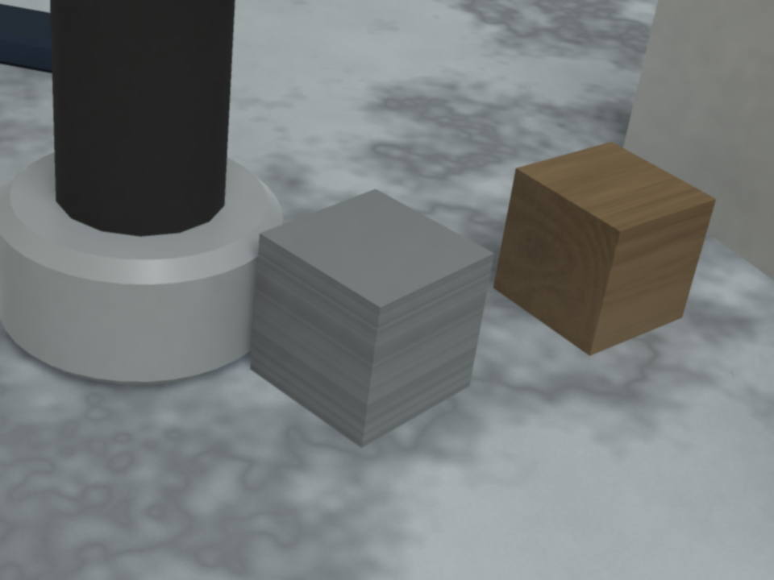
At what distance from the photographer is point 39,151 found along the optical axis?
0.394m

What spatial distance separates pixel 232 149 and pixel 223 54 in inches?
5.20

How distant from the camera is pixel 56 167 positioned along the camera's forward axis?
29.2 cm

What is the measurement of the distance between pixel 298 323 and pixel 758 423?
119 millimetres

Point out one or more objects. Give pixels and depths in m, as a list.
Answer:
- cube (601, 245): 0.317 m

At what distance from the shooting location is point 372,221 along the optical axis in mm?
299

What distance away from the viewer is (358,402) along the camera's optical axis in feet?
0.929

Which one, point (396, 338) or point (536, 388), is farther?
point (536, 388)

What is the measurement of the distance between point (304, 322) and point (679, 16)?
0.589ft

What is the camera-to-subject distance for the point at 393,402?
0.289 meters

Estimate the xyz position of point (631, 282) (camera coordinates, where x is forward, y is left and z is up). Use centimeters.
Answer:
(32.6, -6.4, 0.2)

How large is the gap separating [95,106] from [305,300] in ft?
0.207

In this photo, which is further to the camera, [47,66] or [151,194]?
[47,66]

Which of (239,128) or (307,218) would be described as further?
(239,128)

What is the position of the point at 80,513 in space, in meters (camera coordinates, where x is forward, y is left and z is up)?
(0.260, 0.064, -0.046)

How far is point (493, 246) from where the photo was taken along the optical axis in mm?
376

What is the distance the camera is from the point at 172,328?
28.7cm

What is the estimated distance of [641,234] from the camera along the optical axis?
12.52 inches
